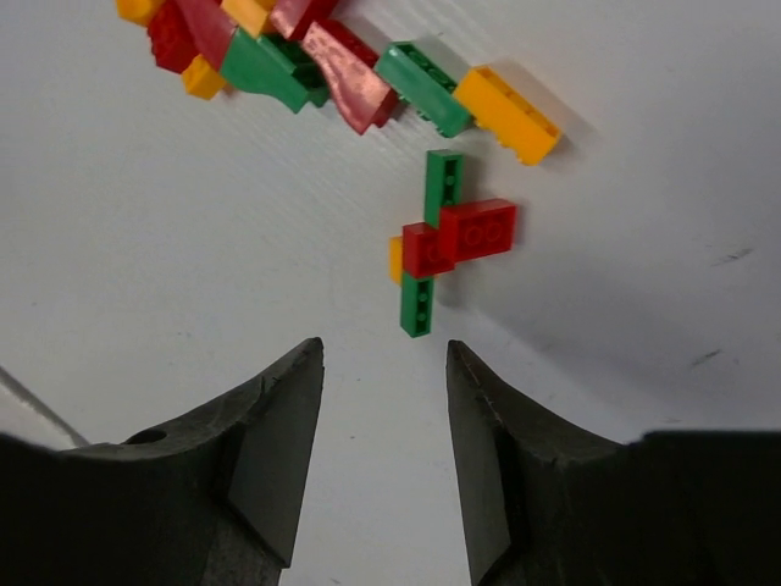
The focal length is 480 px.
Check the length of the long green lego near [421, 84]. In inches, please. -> 1.3 inches.
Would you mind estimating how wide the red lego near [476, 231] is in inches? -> 0.7 inches.
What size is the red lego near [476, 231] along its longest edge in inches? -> 1.0 inches.
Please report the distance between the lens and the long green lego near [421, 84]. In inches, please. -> 5.5 inches.
